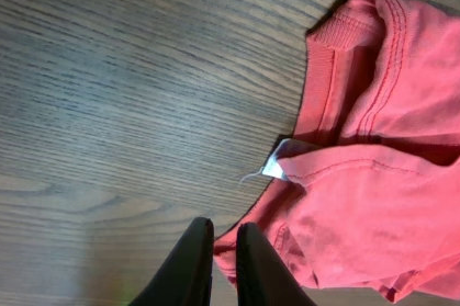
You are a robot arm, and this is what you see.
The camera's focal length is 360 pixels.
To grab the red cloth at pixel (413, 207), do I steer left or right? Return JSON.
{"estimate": "right"}
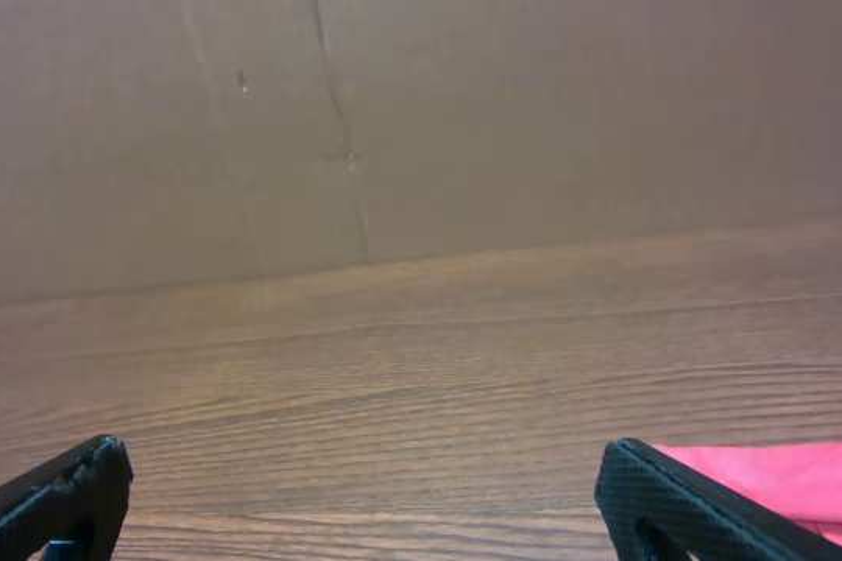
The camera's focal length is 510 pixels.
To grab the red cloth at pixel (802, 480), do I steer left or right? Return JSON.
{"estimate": "right"}
